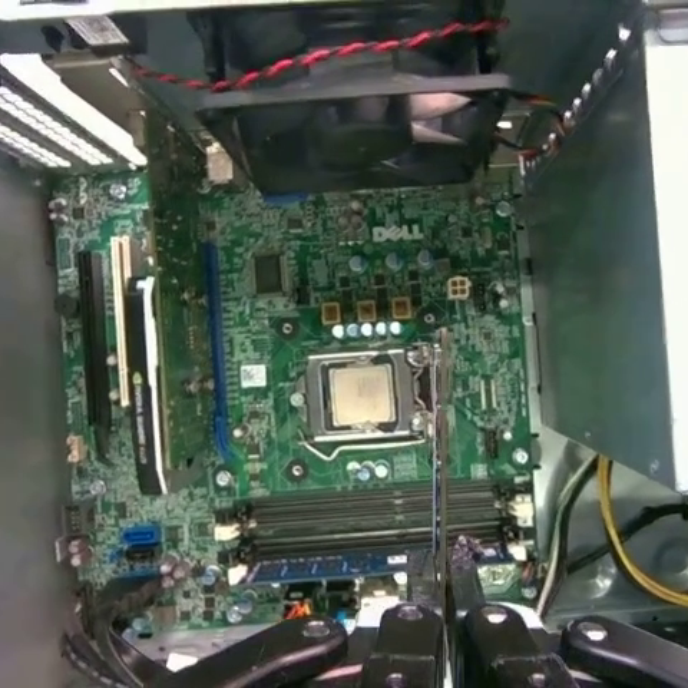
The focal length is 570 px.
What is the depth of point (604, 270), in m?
0.21
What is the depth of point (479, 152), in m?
0.23
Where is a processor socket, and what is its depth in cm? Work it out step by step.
Pixel: (360, 393)
Endpoints: (307, 399), (414, 391)
Apparent size = √((414 − 307)² + (399 − 391)²) = 107 px
True size ≈ 5.6 cm
Depth = focal length × true size / apparent size = 570 × 5.6 / 107 = 29.8 cm
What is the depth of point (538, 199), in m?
0.29
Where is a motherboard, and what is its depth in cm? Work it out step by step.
Pixel: (252, 337)
Endpoints: (65, 376), (525, 362)
Apparent size = √((525 − 65)² + (376 − 362)²) = 460 px
True size ≈ 24.4 cm
Depth = focal length × true size / apparent size = 570 × 24.4 / 460 = 30.2 cm
